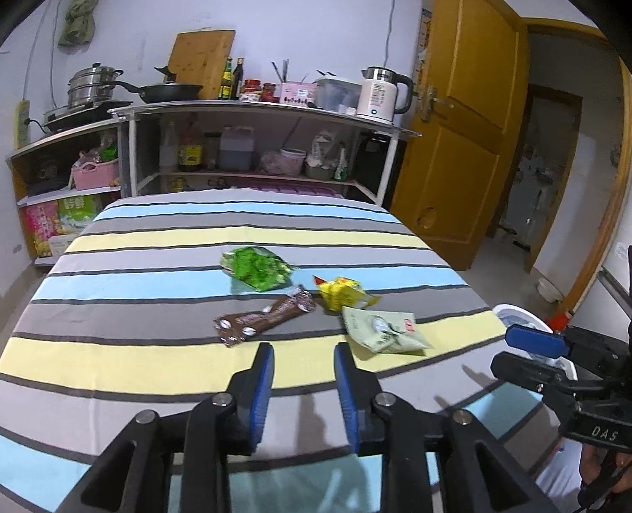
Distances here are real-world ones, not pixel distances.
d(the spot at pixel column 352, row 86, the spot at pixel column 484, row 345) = 112.8 cm
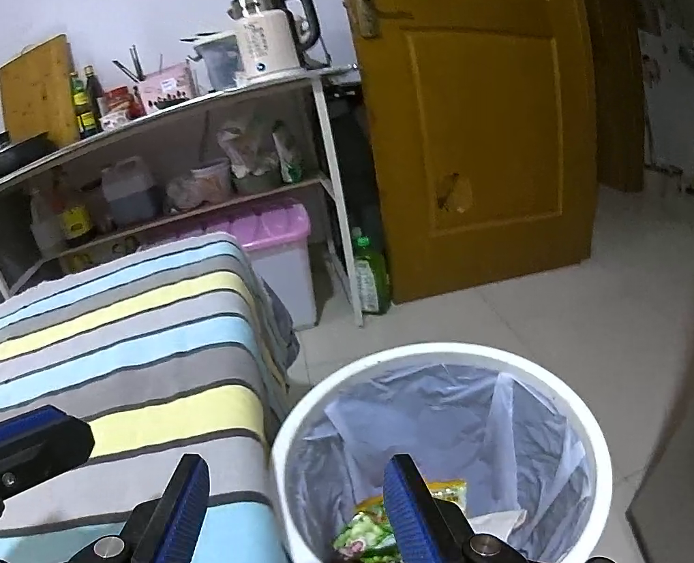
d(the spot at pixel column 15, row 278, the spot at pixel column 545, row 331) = 160.5 cm
